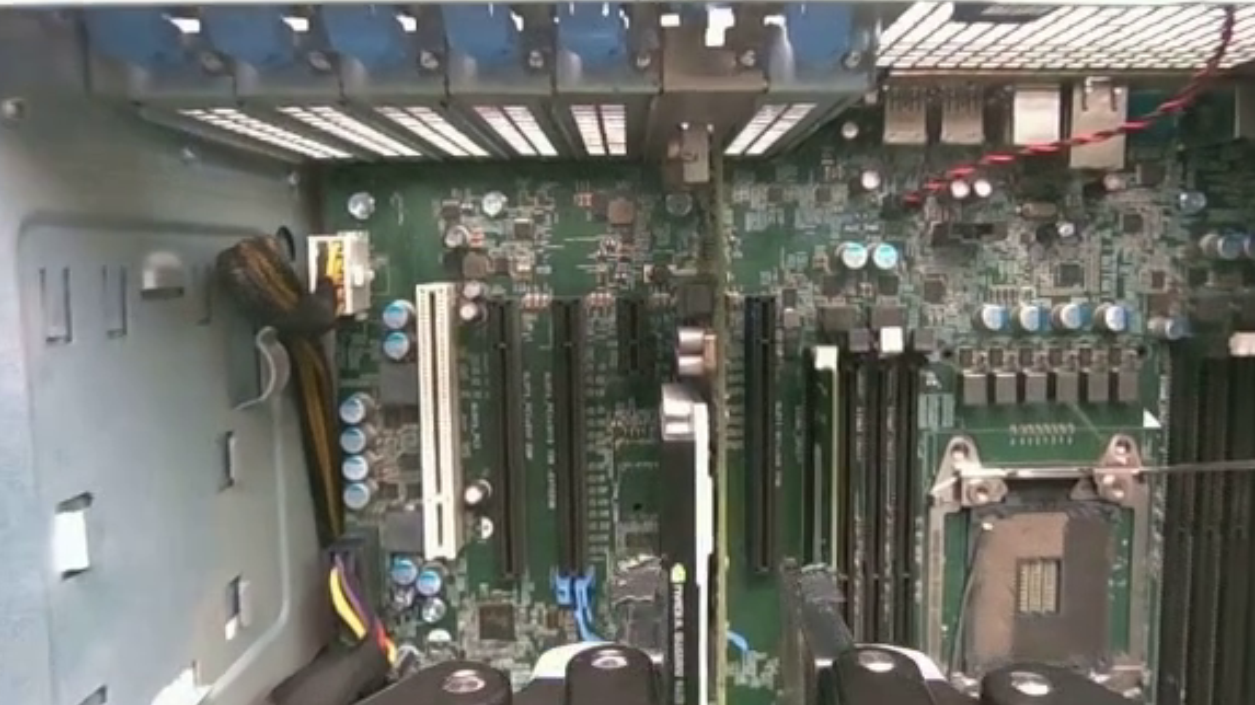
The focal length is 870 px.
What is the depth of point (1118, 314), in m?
0.279
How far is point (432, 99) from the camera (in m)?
0.172
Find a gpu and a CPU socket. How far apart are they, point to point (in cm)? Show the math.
Gpu: at (684, 548), depth ≈ 20.7 cm
CPU socket: at (1041, 568), depth ≈ 29.2 cm
Difference across the image ≈ 12.5 cm
Depth difference = 29.2 - 20.7 = 8.5 cm
Distance = sqrt(difference across the image^2 + depth difference^2) = sqrt(12.5^2 + 8.5^2) = 15.1 cm
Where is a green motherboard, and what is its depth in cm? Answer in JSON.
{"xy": [616, 351], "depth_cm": 28.0}
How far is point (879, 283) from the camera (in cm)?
28.2
